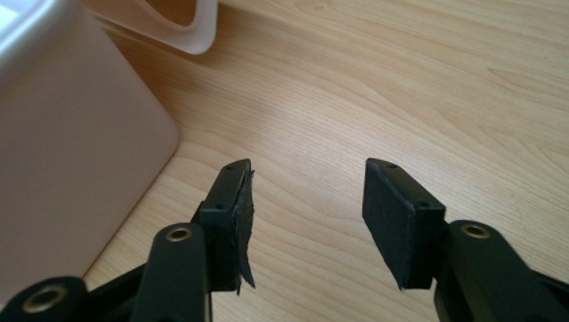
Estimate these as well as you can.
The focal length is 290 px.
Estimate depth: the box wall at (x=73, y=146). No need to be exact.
It's about 15 centimeters away.

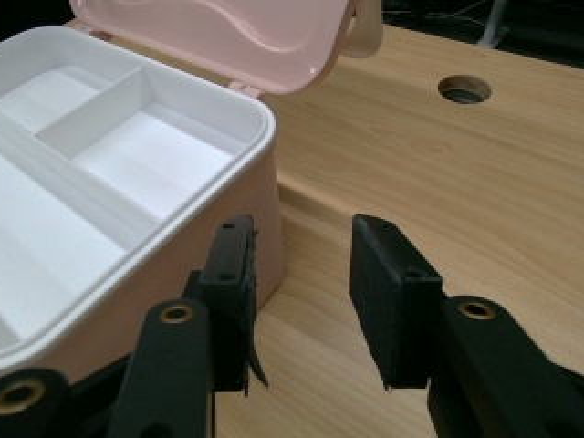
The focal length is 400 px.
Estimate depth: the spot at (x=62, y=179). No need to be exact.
It's about 19 centimeters away.

